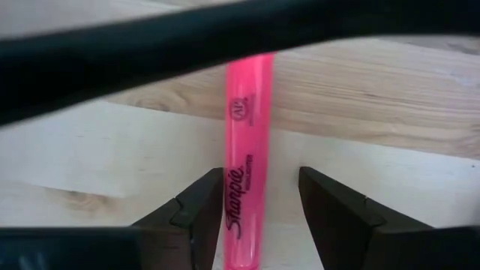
**How far do I shift left or right to line up with the pink marker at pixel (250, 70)? Answer in centimetres.**
Left: 0.7cm

**I'd like to know the vertical offset, gripper frame, from my fingers' line to the pink marker.
(A) up: 4.8cm
(B) down: 4.8cm**
A

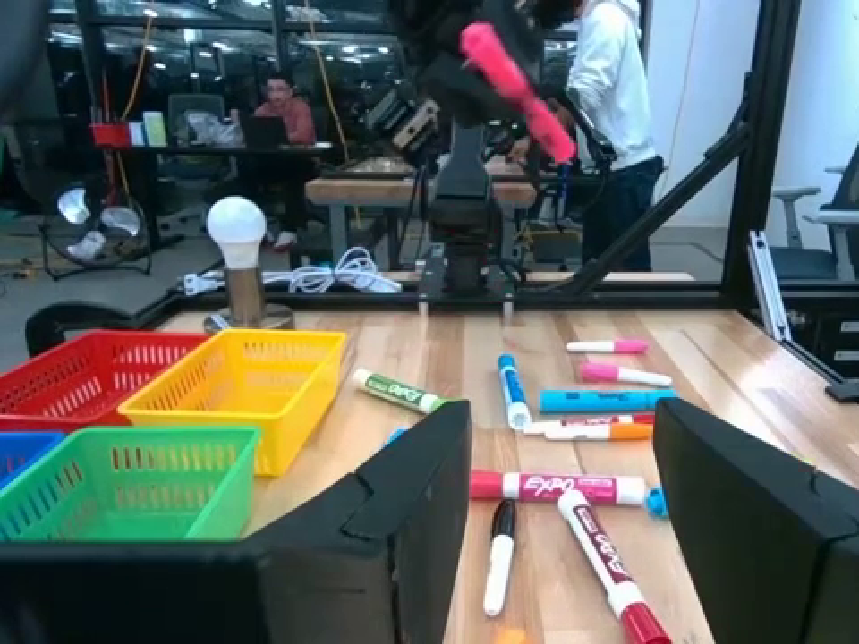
**How far do I shift left or right to line up with the pink marker at pixel (625, 598)?
(A) right: 4.5cm
(B) left: 4.5cm**
A

**I'd like to know the vertical offset, gripper frame, from my fingers' line to the pink marker at pixel (625, 598).
(A) up: 17.3cm
(B) down: 17.3cm**
B

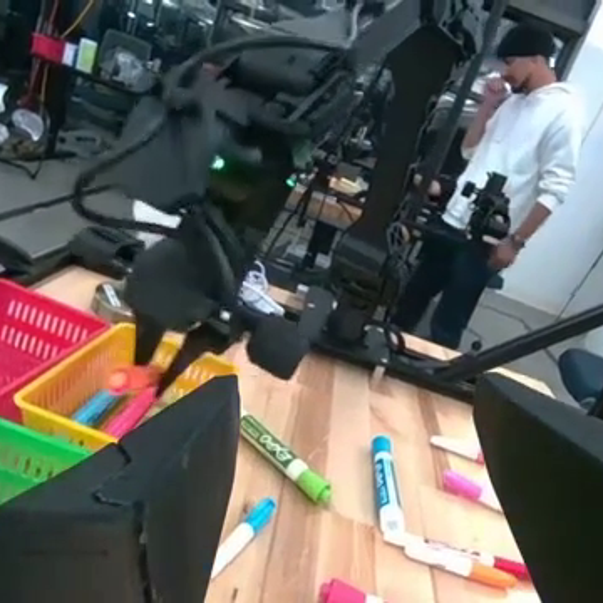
**How far do I shift left or right to line up with the yellow bin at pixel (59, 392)?
(A) left: 19.3cm
(B) right: 19.3cm**
A

**I'd like to know the vertical offset, gripper frame, from my fingers' line to the green-capped marker.
(A) down: 22.5cm
(B) up: 22.5cm**
A

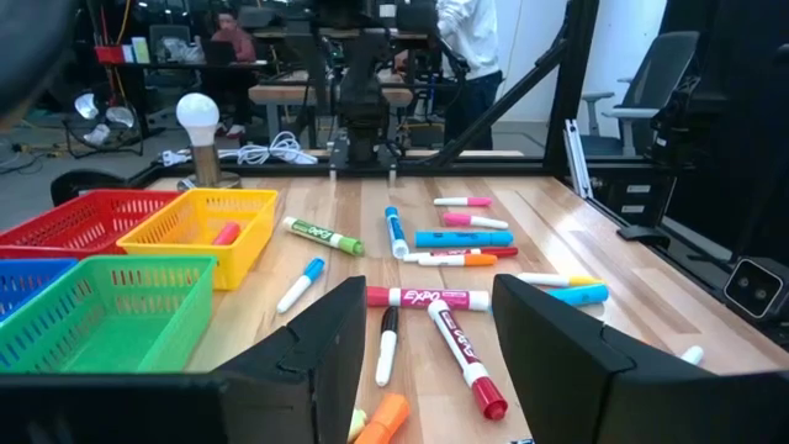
**How far do I shift left or right to line up with the pink marker at pixel (461, 300)?
(A) right: 4.9cm
(B) left: 4.9cm**
A

**I'd like to know the vertical offset, gripper frame, from my fingers' line to the pink marker at pixel (461, 300).
(A) up: 13.8cm
(B) down: 13.8cm**
B

